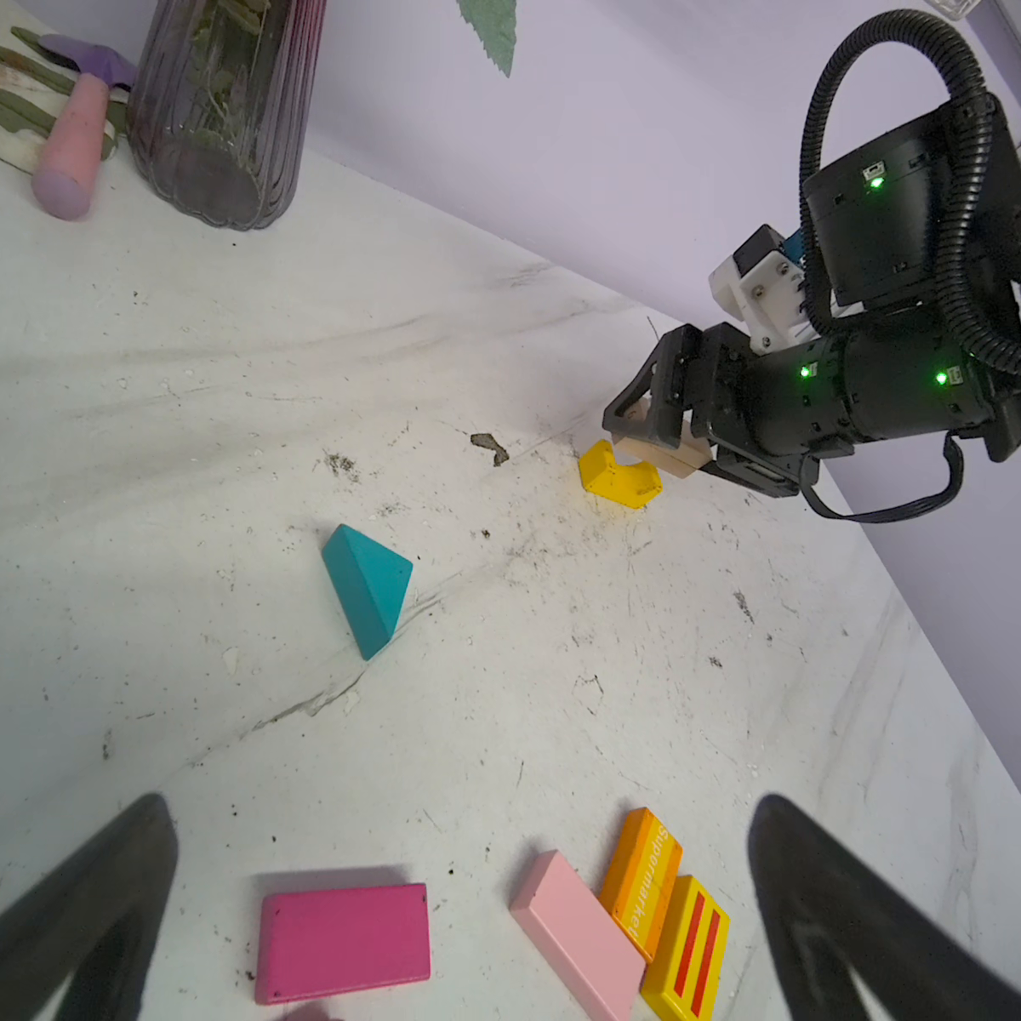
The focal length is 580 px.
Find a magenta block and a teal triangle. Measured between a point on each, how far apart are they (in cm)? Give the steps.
Magenta block: pixel (344, 942), depth ≈ 20.5 cm
Teal triangle: pixel (369, 589), depth ≈ 26.6 cm
Offset across the image ≈ 10.9 cm
Depth offset = 26.6 − 20.5 = 6.1 cm
Total distance = √(offset across the image² + depth offset²) = √(10.9² + 6.1²) = 12.5 cm
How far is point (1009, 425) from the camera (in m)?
0.24
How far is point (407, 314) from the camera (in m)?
0.44
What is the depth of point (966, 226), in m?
0.23
